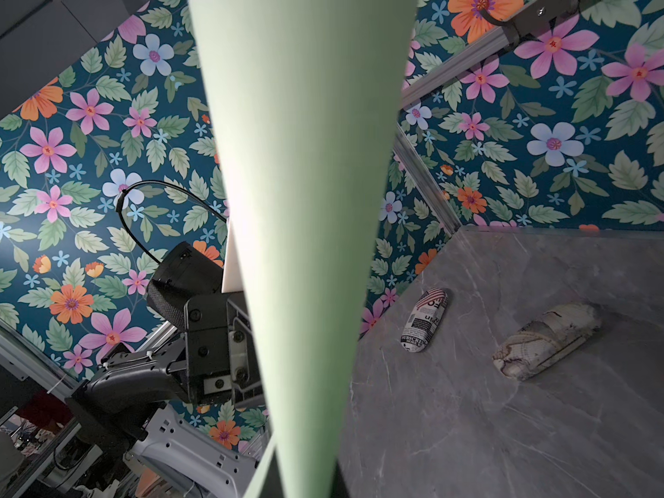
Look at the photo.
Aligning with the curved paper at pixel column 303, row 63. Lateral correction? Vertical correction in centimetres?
Right 0.1 cm, up 9.3 cm
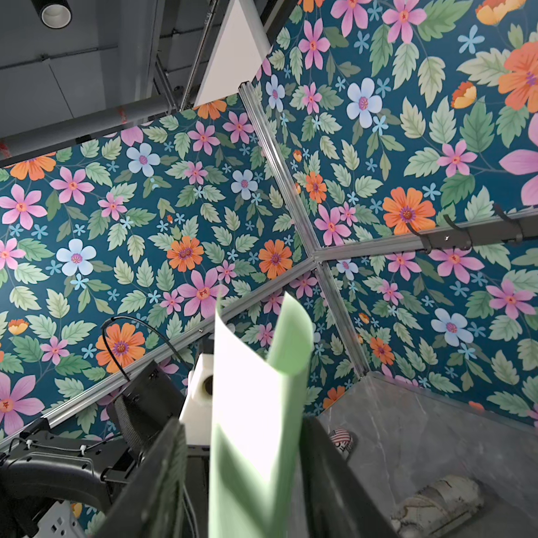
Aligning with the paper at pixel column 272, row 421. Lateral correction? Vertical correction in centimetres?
Right 0.9 cm, up 2.1 cm
